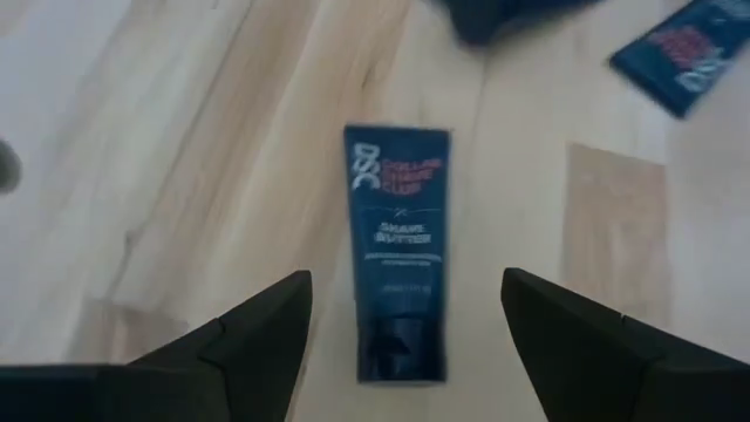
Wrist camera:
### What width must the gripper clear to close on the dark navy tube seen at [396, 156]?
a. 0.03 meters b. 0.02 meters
a

